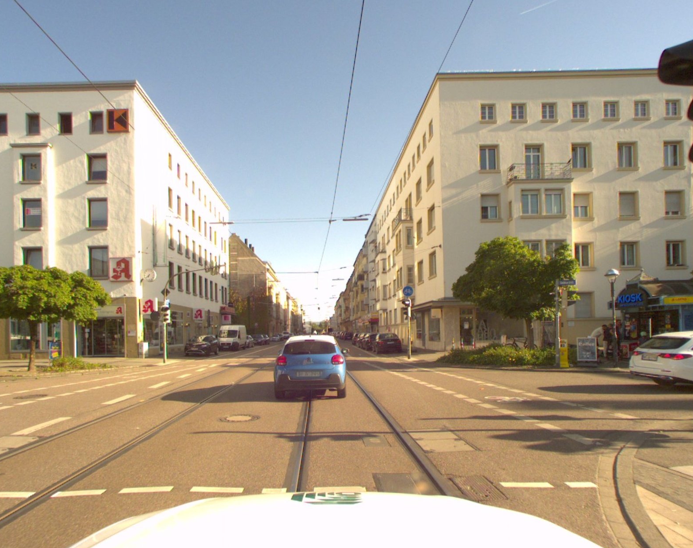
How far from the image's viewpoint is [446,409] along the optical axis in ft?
27.0

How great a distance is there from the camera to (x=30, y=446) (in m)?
5.73

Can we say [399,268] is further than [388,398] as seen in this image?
Yes

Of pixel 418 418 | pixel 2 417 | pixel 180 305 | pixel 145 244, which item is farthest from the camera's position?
pixel 180 305

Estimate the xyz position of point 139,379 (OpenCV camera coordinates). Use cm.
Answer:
(-762, 380, 1495)

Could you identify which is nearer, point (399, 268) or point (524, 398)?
point (524, 398)

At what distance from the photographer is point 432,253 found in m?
31.5

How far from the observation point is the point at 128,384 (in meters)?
13.2

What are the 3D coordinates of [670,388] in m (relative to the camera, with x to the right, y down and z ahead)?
(8.32, 2.95, 11.28)

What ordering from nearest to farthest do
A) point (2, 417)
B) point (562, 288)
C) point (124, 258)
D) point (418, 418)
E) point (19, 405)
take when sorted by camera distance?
point (418, 418), point (2, 417), point (19, 405), point (562, 288), point (124, 258)

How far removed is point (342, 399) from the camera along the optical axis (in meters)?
9.47

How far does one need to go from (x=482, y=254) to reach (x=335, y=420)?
608 inches

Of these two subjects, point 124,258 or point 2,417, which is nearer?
point 2,417

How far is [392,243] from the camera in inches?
1918

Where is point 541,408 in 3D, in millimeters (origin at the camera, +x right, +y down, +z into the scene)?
(3775, 2595, 8294)

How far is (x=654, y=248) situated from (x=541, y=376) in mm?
20464

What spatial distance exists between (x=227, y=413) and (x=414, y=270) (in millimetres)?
30252

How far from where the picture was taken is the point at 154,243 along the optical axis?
100ft

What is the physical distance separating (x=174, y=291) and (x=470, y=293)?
947 inches

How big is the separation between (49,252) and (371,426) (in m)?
28.6

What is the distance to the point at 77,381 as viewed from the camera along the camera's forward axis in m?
15.2

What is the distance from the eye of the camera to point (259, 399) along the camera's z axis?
9.58m

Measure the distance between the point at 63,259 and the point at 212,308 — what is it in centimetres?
1967
